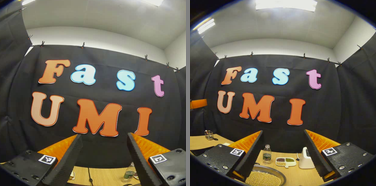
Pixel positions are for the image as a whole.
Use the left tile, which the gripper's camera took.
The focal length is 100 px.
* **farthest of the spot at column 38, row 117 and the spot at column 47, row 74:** the spot at column 47, row 74
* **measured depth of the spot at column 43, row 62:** 0.86 m
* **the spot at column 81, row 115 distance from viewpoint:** 0.65 m
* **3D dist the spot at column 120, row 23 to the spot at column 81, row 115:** 2.71 m
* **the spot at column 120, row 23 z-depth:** 1.82 m
